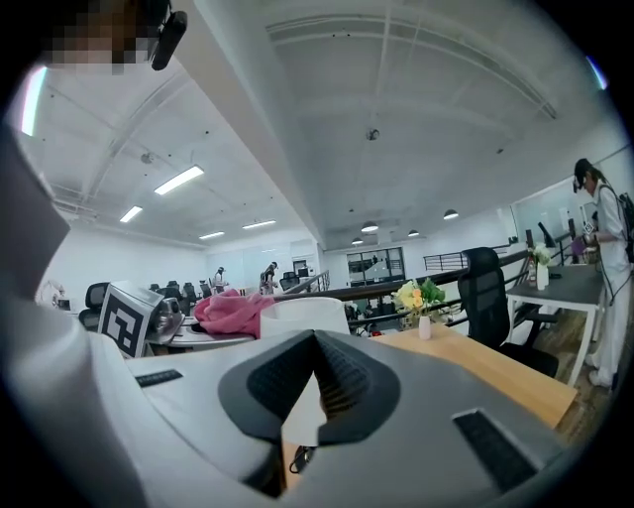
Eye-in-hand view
Judging by eye, point 425,141 is 2.3 m from the camera.
Looking through the camera, point 421,152 is about 2.6 m away.
Point 335,345 and point 421,152 are 4.2 m apart.
In the real scene, the cloth at pixel 230,312 and point 241,157 are separated by 3.4 m, point to point.
Seen from the camera, point 374,267 lies at a depth of 6.5 m.
Point 261,162 lies at roughly 1.1 m from the camera.
